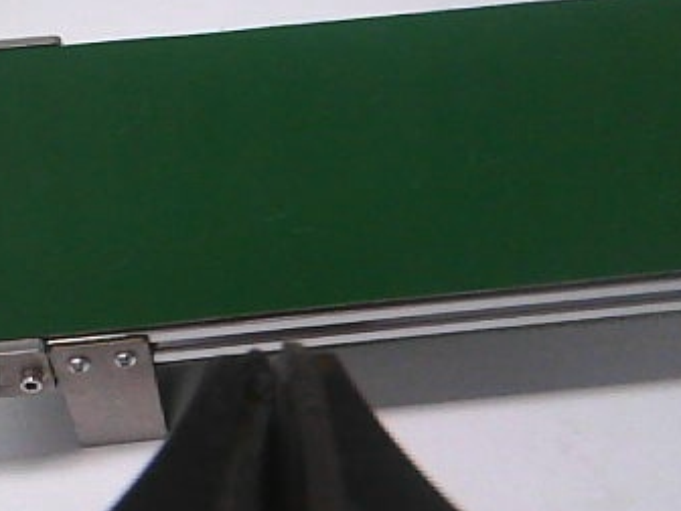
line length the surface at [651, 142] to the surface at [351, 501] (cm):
34
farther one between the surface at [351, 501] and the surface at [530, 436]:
surface at [530, 436]
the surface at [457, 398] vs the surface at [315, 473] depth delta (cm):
31
